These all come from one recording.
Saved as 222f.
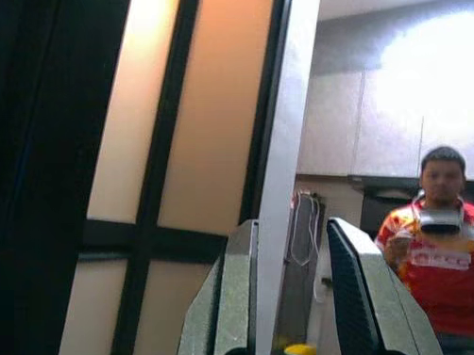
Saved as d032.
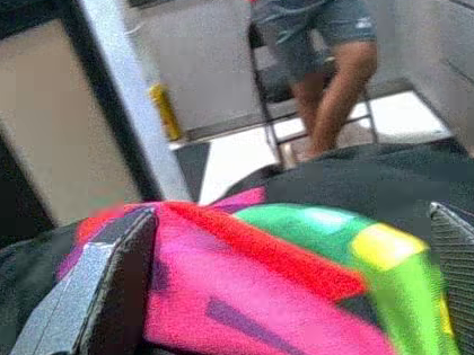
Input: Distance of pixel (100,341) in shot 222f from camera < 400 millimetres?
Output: no
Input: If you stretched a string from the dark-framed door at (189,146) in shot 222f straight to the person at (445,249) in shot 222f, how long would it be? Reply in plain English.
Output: In the real scene, the dark-framed door at (189,146) in shot 222f and the person at (445,249) in shot 222f are separated by 1020 millimetres, point to point.
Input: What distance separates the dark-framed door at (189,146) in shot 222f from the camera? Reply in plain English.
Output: The camera is separated from the dark-framed door at (189,146) in shot 222f by 1019 millimetres.
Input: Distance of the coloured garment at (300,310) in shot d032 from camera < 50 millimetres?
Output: no
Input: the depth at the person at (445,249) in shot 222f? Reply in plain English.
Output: The person at (445,249) in shot 222f is at a depth of 1376 millimetres.
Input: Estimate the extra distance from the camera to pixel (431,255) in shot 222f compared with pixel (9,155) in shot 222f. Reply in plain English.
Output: Compared with pixel (9,155) in shot 222f, pixel (431,255) in shot 222f is farther from the lens by 973 millimetres.
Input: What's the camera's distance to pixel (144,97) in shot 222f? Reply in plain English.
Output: Seen from the camera, pixel (144,97) in shot 222f lies at a depth of 923 millimetres.
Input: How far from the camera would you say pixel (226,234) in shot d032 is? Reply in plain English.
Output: The distance from the camera to pixel (226,234) in shot d032 comes out to 116 millimetres.
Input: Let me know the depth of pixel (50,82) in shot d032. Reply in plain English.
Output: Measured from the camera, pixel (50,82) in shot d032 is 835 millimetres away.
